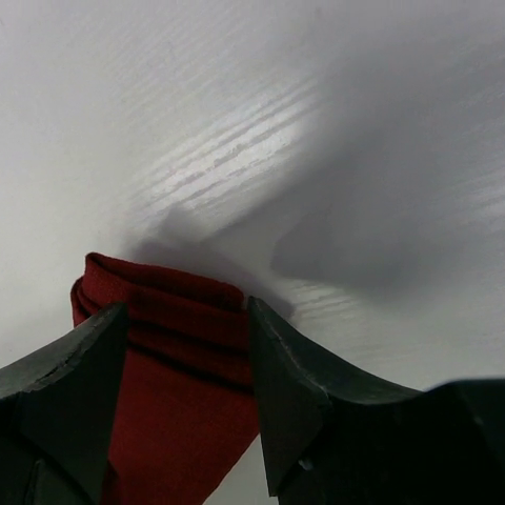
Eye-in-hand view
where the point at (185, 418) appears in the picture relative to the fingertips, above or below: below
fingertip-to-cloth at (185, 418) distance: 2.2 inches
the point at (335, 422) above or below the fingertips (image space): below
